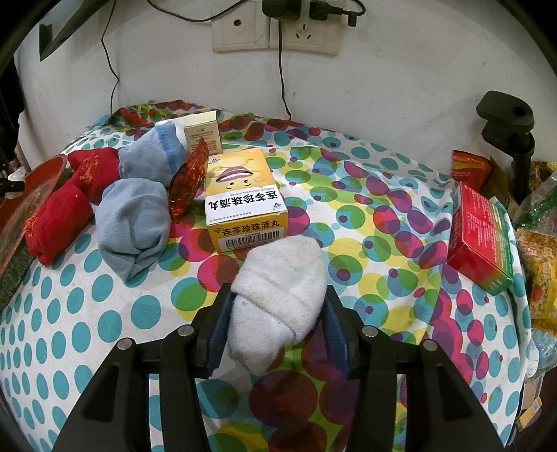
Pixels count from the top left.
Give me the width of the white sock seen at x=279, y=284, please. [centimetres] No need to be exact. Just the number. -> 4
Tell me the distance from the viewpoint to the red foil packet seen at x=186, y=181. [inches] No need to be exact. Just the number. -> 5
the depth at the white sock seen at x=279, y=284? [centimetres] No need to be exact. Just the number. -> 10
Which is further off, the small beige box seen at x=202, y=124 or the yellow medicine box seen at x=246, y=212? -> small beige box
